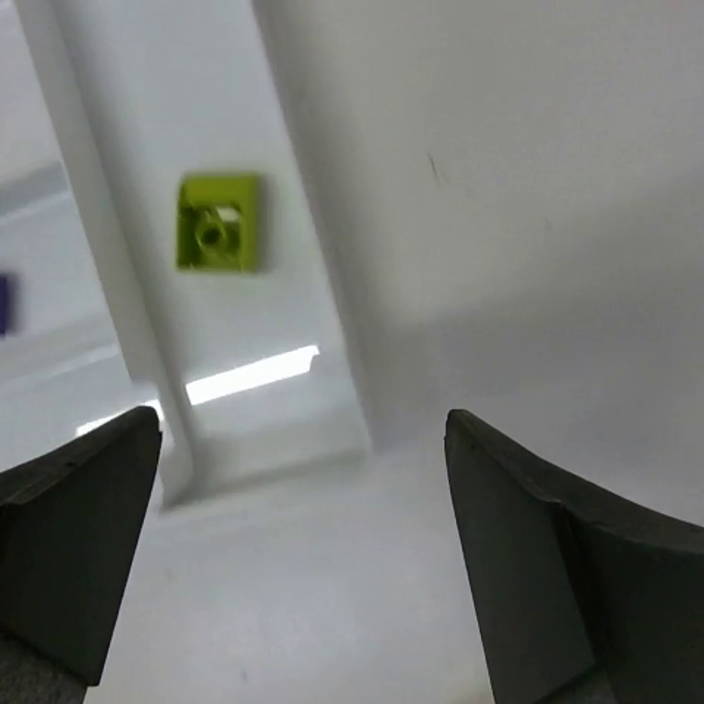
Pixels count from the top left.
Operator: Which way must the lime green lego located at (216, 231) move to be centred horizontally in the photo, right or left?
Robot: right
Operator: Along the gripper's pointing axis, does a displacement of 50mm bring the fingertips beyond the plane level with the lime green lego located at (216, 231)? True or false?
Robot: false
